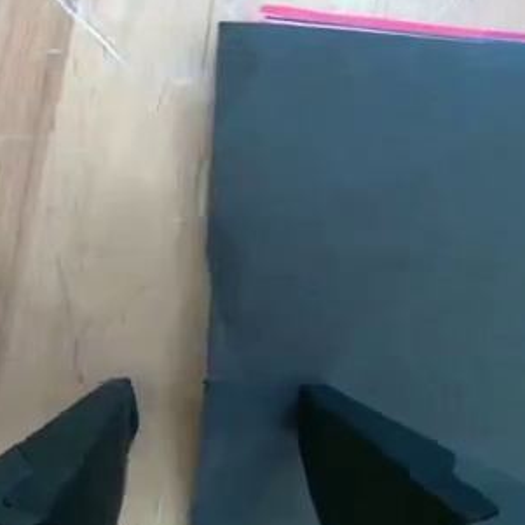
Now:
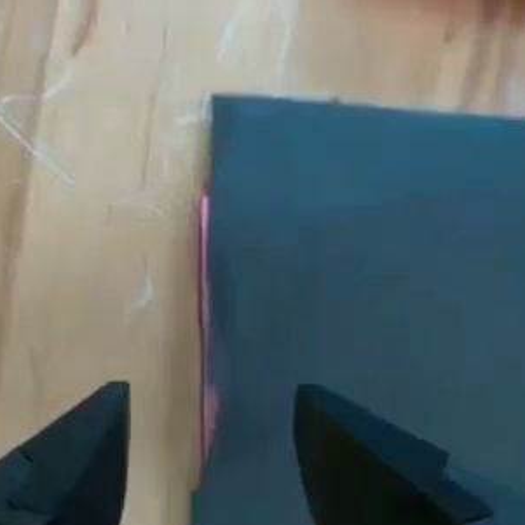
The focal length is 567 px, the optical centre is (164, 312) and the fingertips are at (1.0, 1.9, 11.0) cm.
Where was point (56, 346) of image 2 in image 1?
[86, 255]
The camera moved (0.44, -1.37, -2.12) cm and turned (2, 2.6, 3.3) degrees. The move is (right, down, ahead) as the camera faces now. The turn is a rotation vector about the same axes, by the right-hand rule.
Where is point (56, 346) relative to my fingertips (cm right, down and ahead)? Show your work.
Match in image 1: (86, 255)
Lens distortion: small
Without the rotation = (86, 255) rotated by (-2, -2.6, -3.3) degrees = (57, 280)
Shift in y = 280 - 346 = -66 px
Pixels from centre = 280 - 312 = -32 px
Depth = (focal length × move down - pixels from centre × move ahead) / shift = (567 × (-1.37) - (-32) × (-2.12)) / (-66) = (-776.79 - 67.84) / (-66) = -844.63 / (-66) = 12.8 cm
Right of the camera = (x - centre x) × depth / focal length = (56 - 164) × 12.8 / 567 = -2.4 cm
Down from the camera = (y - centre y) × depth / focal length = (346 - 312) × 12.8 / 567 = 0.8 cm
Offset = (right, down, depth) - fingertips = (-2.4, 0.8, 12.8) - (1.0, 1.9, 11.0) = (-3.4, -1.1, 1.8) cm
Between the fingers? no
